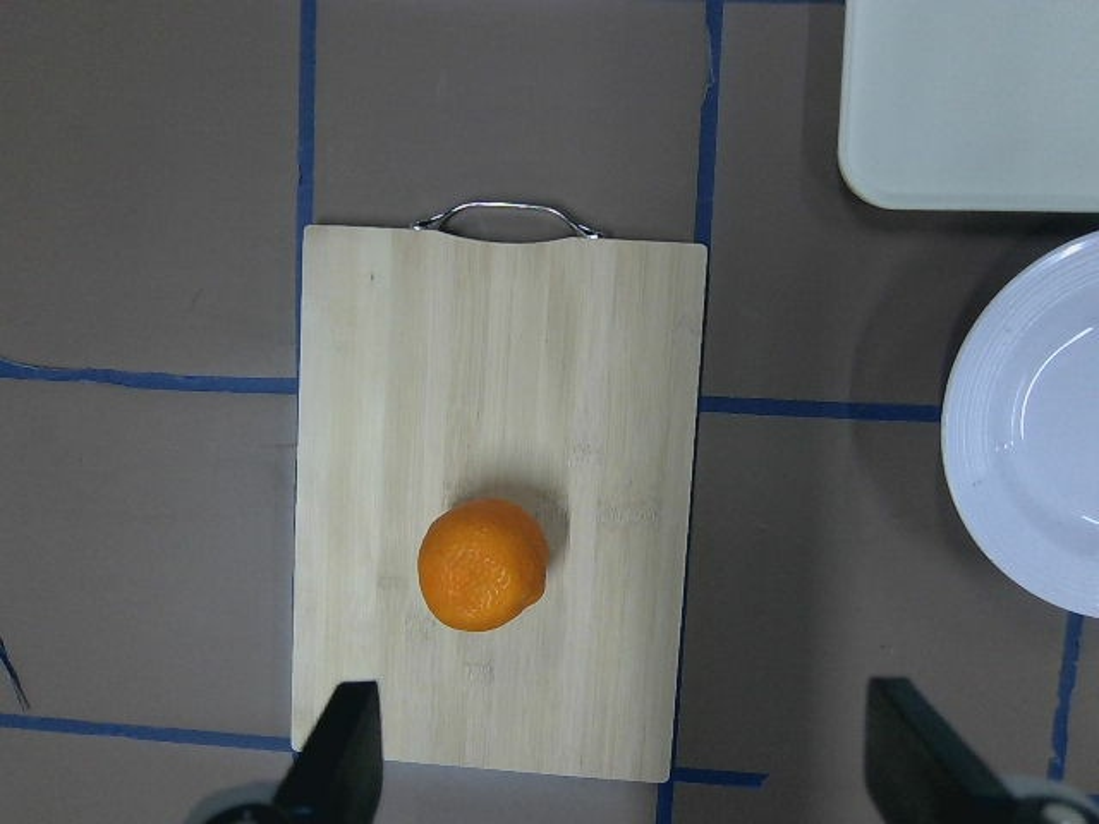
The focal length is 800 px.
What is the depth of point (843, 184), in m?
0.466
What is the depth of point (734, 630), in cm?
49.5
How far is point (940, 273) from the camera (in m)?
0.468
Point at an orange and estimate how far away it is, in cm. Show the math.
Location: (485, 562)
Endpoints: (483, 498), (483, 630)
Apparent size = 630 − 498 = 132 px
Actual size ≈ 7.3 cm
Distance from the camera = focal length × actual size / apparent size = 800 × 7.3 / 132 = 44.2 cm
